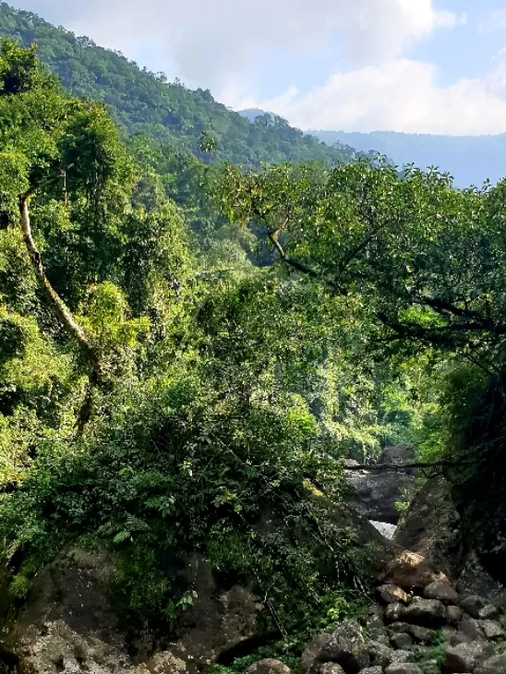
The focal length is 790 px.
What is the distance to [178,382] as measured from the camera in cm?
1446

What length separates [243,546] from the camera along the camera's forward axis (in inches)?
498

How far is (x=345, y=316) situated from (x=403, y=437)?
125ft

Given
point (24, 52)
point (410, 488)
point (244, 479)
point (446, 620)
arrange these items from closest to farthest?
point (446, 620) → point (244, 479) → point (410, 488) → point (24, 52)

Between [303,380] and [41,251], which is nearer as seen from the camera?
[303,380]

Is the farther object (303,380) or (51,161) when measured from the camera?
(51,161)

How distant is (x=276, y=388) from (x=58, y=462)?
4258mm

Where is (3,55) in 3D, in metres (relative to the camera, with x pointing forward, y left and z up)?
(40.69, 12.84, 14.26)

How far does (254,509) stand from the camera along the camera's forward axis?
13071mm

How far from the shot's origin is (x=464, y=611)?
1142 centimetres

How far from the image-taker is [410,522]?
16.9 meters

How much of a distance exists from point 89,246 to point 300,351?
19790mm

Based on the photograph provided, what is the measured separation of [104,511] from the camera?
1274 centimetres

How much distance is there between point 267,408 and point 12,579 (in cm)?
543

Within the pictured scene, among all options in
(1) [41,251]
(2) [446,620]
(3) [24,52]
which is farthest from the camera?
(3) [24,52]

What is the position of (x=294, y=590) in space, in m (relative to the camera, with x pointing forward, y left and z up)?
(12.43, -0.66, -4.09)

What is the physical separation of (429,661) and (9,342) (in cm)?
2110

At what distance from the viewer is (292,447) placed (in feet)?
45.7

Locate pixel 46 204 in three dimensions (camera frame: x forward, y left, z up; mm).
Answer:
(33095, 8739, 5528)

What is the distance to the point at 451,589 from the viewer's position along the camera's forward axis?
39.3 feet

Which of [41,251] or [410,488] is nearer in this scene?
[410,488]

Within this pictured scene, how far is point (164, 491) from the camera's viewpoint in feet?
42.5

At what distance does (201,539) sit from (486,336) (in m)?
5.82
